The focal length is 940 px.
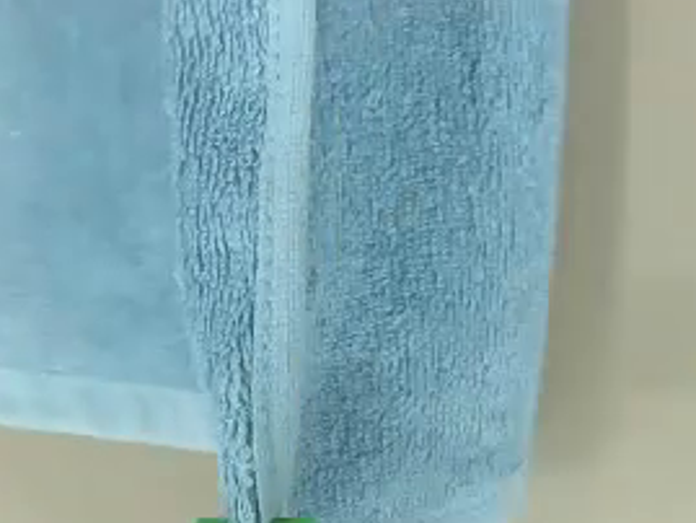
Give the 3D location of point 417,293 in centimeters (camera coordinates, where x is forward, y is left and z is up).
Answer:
(20.6, -1.5, -0.7)

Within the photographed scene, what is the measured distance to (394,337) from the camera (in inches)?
8.08

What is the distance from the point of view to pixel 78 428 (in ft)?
0.81

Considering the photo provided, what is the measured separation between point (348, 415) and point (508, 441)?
0.05 m

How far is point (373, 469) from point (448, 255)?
0.05 meters

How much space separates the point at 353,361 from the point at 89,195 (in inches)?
3.15

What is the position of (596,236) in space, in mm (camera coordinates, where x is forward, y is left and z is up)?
(223, -60, 6)

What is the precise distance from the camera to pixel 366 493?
20.8 centimetres

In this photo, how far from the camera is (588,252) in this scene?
0.22 metres

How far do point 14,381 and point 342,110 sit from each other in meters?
0.12

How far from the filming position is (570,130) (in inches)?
8.51

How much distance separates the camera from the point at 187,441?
0.24 meters

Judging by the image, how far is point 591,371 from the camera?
0.762 feet

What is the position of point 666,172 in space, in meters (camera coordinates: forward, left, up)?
(0.218, -0.077, 0.022)

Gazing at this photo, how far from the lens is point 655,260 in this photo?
0.22m

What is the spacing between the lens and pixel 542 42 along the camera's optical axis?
206 mm

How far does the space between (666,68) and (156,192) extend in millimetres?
127
